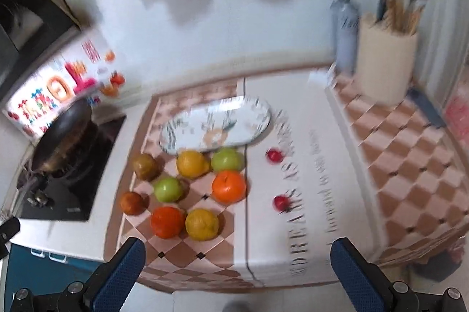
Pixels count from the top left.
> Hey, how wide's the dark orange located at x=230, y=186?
Approximately 6.4 centimetres.
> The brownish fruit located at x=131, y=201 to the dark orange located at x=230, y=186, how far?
Approximately 21.9 centimetres.
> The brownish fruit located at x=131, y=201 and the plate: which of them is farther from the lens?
The plate.
